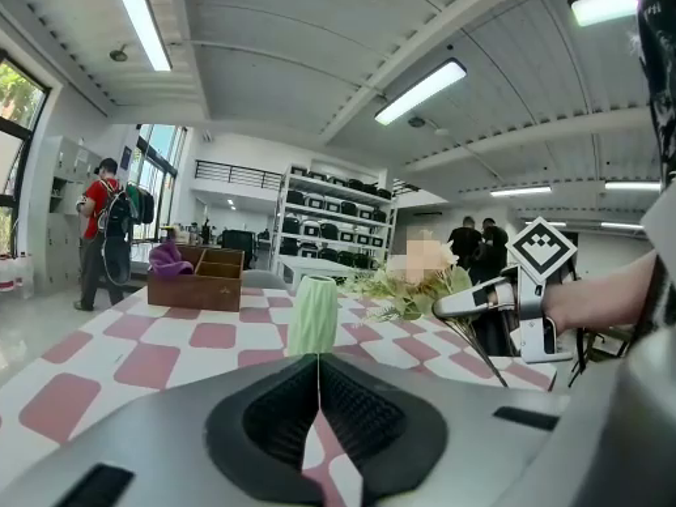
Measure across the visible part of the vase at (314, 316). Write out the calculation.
True size ~ 4.9 cm
Edge pixels: (290, 315), (336, 318)
Apparent size = sqrt((336 - 290)**2 + (318 - 315)**2) = 46 px
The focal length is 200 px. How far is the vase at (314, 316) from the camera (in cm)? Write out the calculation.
Depth = focal length * true size / apparent size = 200 * 4.9 / 46 = 21.3 cm
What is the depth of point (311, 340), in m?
0.198
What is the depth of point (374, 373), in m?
0.083
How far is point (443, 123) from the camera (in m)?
2.140
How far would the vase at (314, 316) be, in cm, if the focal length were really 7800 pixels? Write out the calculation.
Depth = focal length * true size / apparent size = 7800 * 4.9 / 46 = 830.9 cm
